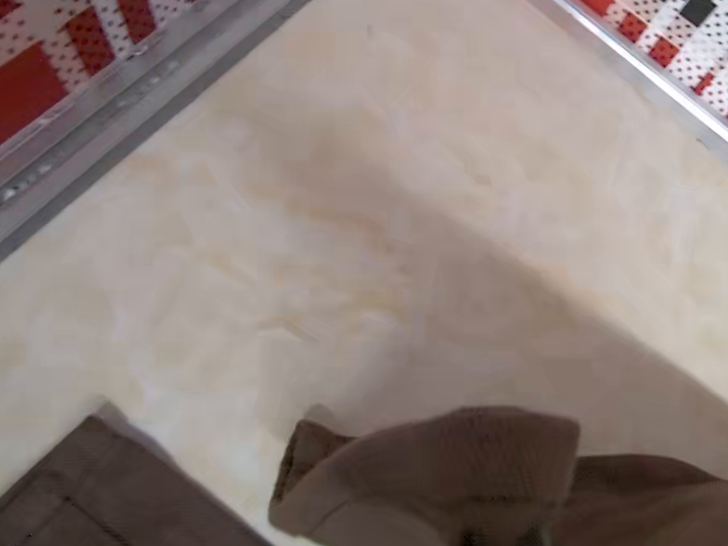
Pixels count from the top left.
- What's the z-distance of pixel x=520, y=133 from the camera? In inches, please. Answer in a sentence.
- The camera sees pixel x=520, y=133 at a depth of 12.8 inches.
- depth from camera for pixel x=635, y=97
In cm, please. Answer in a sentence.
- From the lens, pixel x=635, y=97 is about 34.5 centimetres away.
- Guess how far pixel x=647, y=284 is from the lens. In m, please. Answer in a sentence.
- Pixel x=647, y=284 is at a depth of 0.302 metres.
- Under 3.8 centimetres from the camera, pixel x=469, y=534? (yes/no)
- no
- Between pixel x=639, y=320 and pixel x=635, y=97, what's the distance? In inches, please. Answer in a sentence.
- The direct distance between pixel x=639, y=320 and pixel x=635, y=97 works out to 6.1 inches.
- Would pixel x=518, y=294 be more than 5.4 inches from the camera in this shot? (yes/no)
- yes
